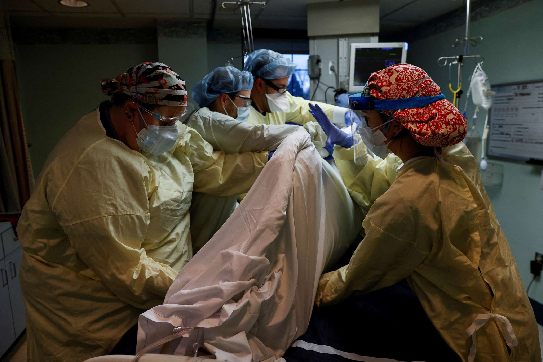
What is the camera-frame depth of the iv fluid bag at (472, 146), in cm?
252.9
